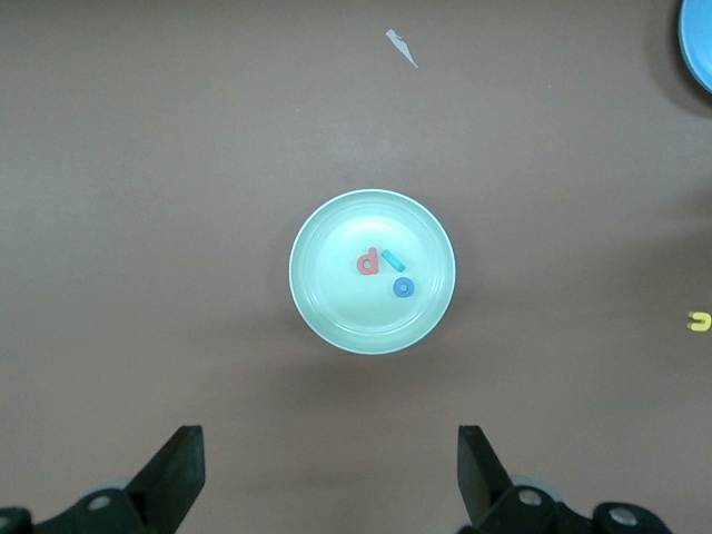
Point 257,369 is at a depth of 21.7 inches.
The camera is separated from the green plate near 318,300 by 20.8 inches.
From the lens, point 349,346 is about 20.6 inches away.
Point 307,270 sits 20.5 inches from the camera.
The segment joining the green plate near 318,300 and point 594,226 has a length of 13.9 inches.
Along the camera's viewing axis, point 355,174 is 20.6 inches out.
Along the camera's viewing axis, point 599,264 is 21.1 inches out.
